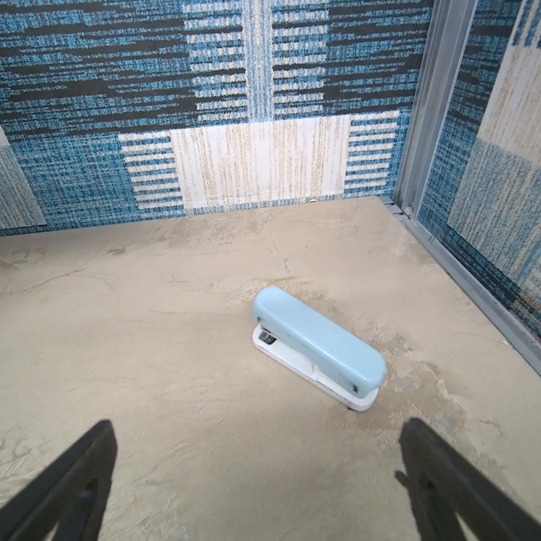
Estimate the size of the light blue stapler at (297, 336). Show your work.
Actual size ≈ 10.0 cm
Edges: (253, 308), (378, 389)
Apparent size = √((378 − 253)² + (389 − 308)²) = 149 px
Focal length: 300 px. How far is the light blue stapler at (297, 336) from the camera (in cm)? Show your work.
Distance = focal length × actual size ÷ apparent size = 300 × 10.0 ÷ 149 = 20.1 cm
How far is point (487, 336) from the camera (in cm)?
26.1
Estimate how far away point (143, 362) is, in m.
0.257
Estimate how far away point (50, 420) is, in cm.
22.3
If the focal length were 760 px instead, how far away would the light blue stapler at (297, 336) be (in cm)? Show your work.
Distance = focal length × actual size ÷ apparent size = 760 × 10.0 ÷ 149 = 51.0 cm
